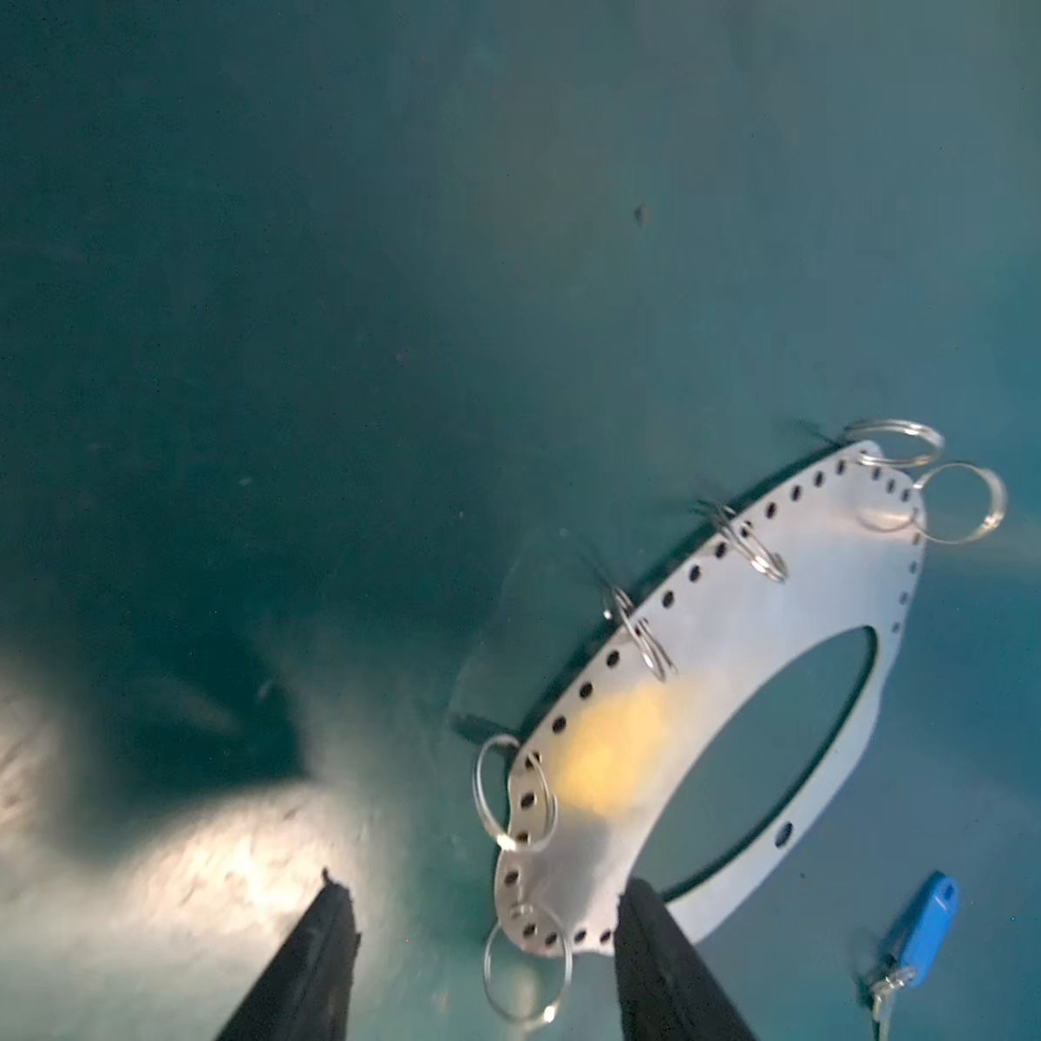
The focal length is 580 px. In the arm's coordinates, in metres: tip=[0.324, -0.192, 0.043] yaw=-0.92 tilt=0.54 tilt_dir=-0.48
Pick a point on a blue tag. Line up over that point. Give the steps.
Blue tag: pixel (917, 929)
Going straight down, the gripper lands at: (400, 800)
Error right in the image ≈ 0.235 m
Error up in the image ≈ -0.131 m
Image right, in the arm's axes = (cos(yaw), sin(yaw)) = (cos(-0.92), sin(-0.92)) = (0.606, -0.796)
Image up, in the arm's axes = (-sin(yaw), cos(yaw)) = (0.796, 0.606)
Move = error right · image right + error up · image up = 0.235 · (0.606, -0.796) + (-0.131) · (0.796, 0.606) = (0.038, -0.266) m
Goal = tip + move = (0.324, -0.192) + (0.038, -0.266) = (0.362, -0.458) m
Length of the move = √(0.038² + (-0.266)²) = 0.269 m
Already lined up (within 0.02 m)? 0.269 ≥ 0.02, so no
